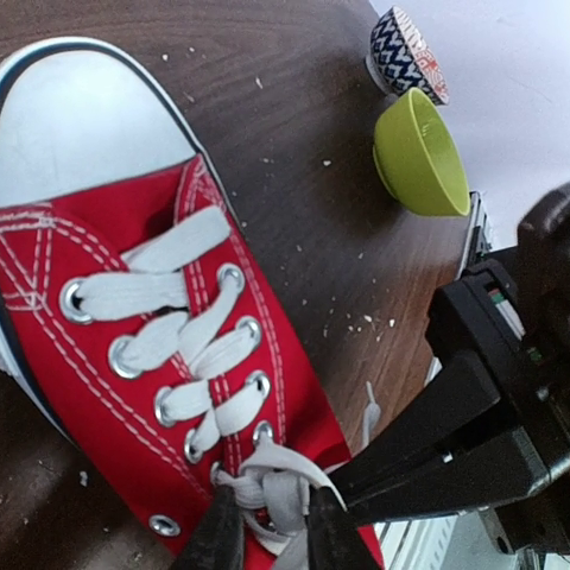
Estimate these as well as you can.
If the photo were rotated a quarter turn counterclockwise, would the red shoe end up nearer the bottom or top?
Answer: bottom
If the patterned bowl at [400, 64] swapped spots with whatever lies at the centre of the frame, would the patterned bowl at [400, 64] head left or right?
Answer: left
